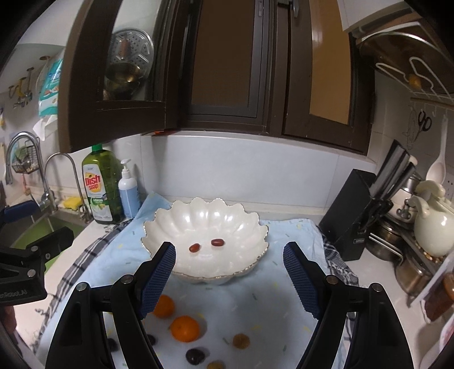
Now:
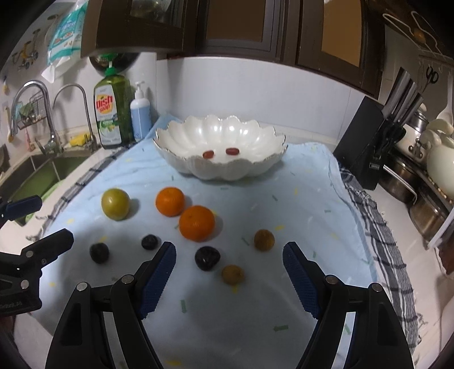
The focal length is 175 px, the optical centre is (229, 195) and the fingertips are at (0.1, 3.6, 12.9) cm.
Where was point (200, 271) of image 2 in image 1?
[189, 364]
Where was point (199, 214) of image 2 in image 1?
[187, 325]
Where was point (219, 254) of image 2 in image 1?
[204, 355]
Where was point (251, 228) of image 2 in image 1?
[231, 329]
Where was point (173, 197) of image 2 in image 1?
[165, 305]
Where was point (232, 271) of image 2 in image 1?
[215, 367]
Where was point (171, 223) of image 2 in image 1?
[164, 324]
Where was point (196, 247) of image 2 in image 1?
[186, 347]
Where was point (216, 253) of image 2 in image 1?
[201, 354]
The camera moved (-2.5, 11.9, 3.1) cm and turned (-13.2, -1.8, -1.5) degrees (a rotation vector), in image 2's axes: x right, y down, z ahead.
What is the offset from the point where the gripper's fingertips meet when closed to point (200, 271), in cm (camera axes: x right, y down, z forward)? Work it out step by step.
In image 1: (189, 364)
Lens distortion: too large to triangulate
Estimated depth: about 18.6 cm
Right of the camera: about -3.3 cm
Down from the camera: about 8.7 cm
From the fingertips = (right, down, depth) - fingertips = (-3.3, 8.7, 18.6) - (0.1, 3.6, 12.9) = (-3.4, 5.1, 5.7) cm
Would the fingertips close on that exact spot? no
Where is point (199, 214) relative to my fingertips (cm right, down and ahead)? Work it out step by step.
In image 1: (187, 325)
Lens distortion: too large to triangulate
Estimated depth: about 21.0 cm
Right of the camera: about -3.7 cm
Down from the camera: about 2.4 cm
From the fingertips = (right, down, depth) - fingertips = (-3.7, 2.4, 21.0) - (0.1, 3.6, 12.9) = (-3.8, -1.2, 8.1) cm
Would the fingertips close on that exact spot? no
